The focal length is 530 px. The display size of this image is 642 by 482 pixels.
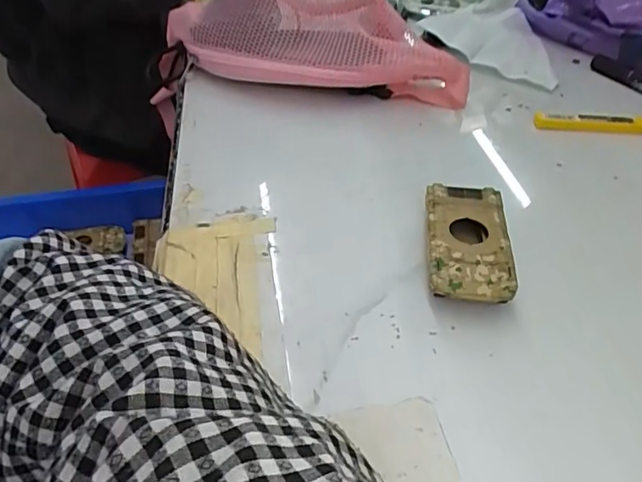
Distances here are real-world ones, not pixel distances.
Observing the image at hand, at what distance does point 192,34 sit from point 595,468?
1.526 feet

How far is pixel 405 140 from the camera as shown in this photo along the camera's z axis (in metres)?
0.460

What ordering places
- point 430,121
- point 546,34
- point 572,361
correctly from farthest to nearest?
point 546,34 > point 430,121 > point 572,361

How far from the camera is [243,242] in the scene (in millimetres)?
359

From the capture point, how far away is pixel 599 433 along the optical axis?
26.4 cm

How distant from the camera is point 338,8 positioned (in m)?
0.496

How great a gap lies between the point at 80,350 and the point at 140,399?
60 mm

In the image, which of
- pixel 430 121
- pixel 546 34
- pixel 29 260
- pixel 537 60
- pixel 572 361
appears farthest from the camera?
pixel 546 34

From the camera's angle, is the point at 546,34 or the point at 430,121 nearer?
the point at 430,121

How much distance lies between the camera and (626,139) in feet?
1.478

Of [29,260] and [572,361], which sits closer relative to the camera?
[29,260]

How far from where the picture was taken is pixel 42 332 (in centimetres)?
22.3

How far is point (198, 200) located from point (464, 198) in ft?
0.634

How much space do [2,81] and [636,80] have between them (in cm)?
194.4

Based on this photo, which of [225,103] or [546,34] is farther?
[546,34]

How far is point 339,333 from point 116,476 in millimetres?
176

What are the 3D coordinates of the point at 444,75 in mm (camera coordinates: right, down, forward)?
(113, -150, 478)

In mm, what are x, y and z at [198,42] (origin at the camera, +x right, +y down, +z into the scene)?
(-114, -186, 491)

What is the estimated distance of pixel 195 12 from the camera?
0.527 m

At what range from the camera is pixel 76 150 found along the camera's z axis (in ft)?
3.047

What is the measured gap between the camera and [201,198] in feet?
1.300

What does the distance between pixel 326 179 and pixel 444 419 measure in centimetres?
25.2

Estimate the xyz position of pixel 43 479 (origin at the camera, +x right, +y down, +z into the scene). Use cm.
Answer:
(-10.7, 9.2, 20.4)
